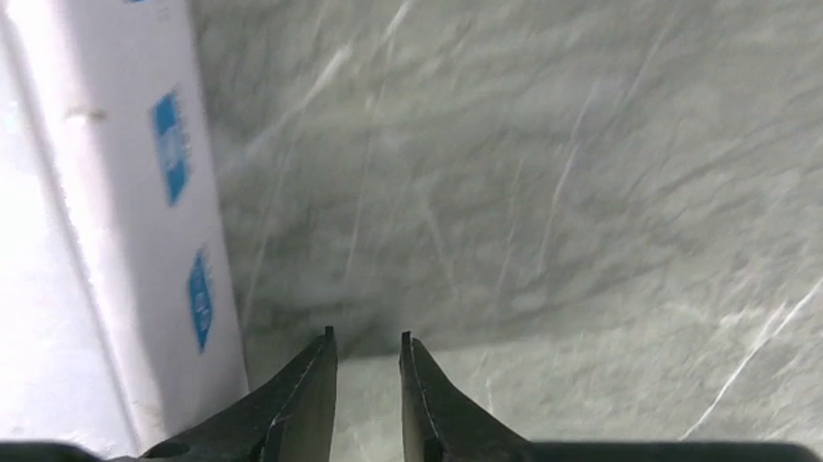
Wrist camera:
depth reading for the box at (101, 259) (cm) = 10.1
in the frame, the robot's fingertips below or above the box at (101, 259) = below
